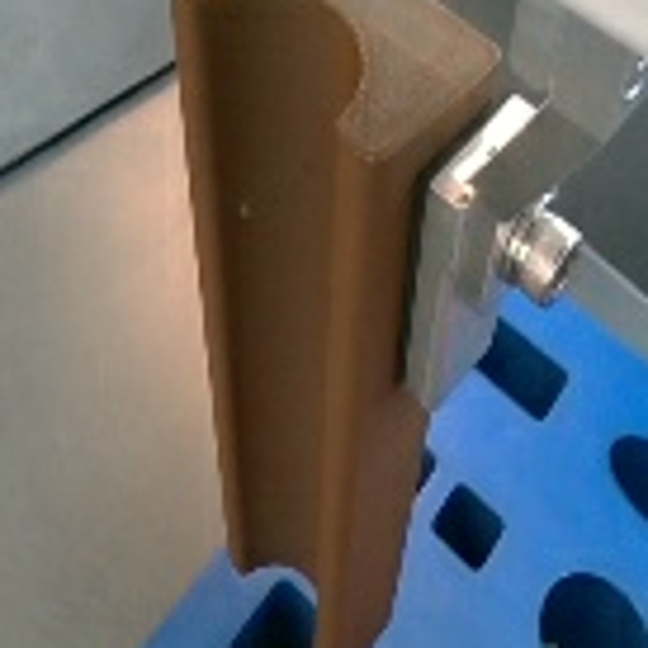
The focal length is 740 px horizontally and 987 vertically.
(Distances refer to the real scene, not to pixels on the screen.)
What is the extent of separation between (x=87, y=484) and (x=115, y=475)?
0.01m

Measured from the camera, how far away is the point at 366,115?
107 mm

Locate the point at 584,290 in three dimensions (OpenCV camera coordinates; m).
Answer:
(0.149, -0.014, 0.430)

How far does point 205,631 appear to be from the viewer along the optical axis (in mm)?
256

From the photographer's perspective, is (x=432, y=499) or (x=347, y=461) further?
(x=432, y=499)

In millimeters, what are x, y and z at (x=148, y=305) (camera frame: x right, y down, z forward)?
(-94, -7, 394)

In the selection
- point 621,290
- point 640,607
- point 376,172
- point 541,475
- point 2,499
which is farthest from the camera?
point 621,290

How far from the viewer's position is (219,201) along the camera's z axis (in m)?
0.14

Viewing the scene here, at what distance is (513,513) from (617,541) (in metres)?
0.04

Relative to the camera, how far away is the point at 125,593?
1.024 feet

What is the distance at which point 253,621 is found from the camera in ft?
0.87

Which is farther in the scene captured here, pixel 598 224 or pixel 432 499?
pixel 598 224

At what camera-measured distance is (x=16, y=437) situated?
13.60 inches

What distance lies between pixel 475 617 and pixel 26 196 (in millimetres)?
308

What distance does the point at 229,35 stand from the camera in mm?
124

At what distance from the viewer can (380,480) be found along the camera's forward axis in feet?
0.52

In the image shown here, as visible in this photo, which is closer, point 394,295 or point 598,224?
point 394,295

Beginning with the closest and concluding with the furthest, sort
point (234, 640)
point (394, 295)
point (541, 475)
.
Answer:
point (394, 295) → point (234, 640) → point (541, 475)

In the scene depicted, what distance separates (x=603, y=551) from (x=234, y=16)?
23.2 centimetres

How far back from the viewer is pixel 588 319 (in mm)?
349

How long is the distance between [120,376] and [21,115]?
14.9cm

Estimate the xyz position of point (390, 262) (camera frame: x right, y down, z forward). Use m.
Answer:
(0.010, -0.007, 0.118)

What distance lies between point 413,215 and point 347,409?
0.109ft
